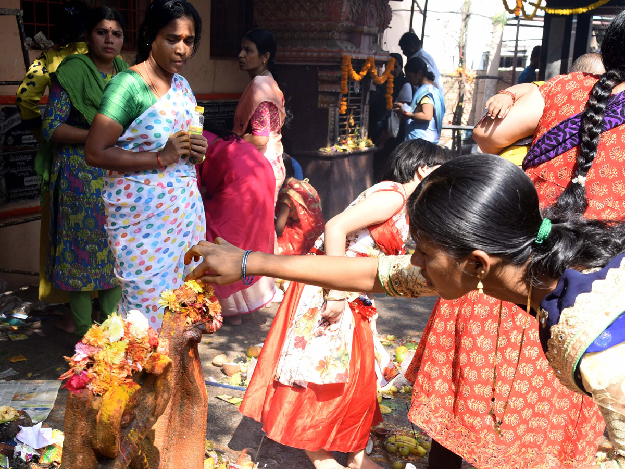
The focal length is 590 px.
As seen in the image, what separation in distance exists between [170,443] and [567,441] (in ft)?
5.31

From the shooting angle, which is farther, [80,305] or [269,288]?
[269,288]

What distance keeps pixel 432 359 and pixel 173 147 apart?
1664mm

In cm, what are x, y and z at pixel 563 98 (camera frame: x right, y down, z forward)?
(102, -55, 239)

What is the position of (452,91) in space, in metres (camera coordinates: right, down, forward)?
(4.22, -4.30, 17.72)

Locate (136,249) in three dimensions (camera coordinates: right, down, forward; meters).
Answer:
(-0.92, 0.08, 3.05)

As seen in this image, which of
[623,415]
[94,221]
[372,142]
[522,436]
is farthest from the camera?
[372,142]

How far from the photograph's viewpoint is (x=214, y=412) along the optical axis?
3.51 m

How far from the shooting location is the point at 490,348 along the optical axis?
2.44m

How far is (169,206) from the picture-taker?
10.3 ft

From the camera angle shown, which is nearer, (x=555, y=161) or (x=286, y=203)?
(x=555, y=161)

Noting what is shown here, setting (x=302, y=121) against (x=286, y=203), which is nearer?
(x=286, y=203)

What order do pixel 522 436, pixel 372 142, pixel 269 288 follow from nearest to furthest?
pixel 522 436, pixel 269 288, pixel 372 142

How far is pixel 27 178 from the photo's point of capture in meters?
5.08

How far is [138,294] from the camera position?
121 inches

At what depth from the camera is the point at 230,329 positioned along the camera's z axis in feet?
15.5

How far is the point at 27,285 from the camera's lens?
521 centimetres

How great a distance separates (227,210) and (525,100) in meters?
2.72

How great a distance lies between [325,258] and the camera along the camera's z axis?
2107 millimetres

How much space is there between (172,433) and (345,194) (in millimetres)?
5740

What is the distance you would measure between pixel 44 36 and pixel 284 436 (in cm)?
392

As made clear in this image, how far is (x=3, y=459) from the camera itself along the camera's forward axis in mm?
2719

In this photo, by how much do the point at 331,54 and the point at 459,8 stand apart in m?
15.1
